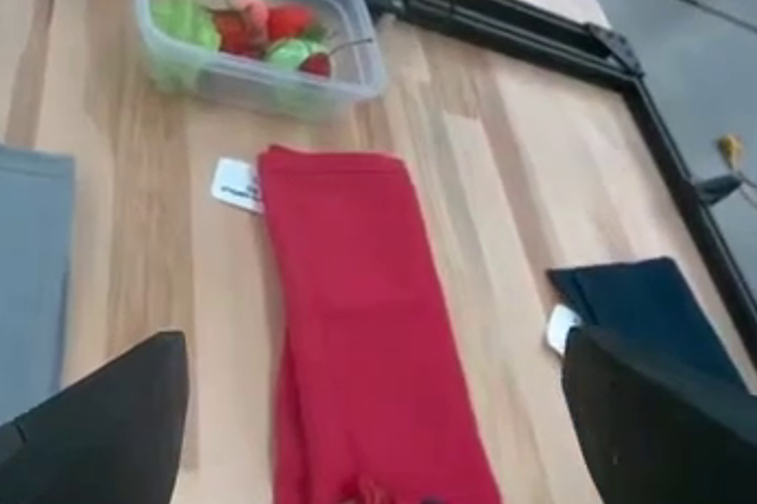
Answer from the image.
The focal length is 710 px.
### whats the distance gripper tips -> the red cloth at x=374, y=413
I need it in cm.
The straight-line distance between the gripper tips and the red cloth at x=374, y=413 is 28.9 centimeters.

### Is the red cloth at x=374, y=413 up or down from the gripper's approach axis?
In the end effector's frame, pointing straight at the red cloth at x=374, y=413 requires the gripper to move down.

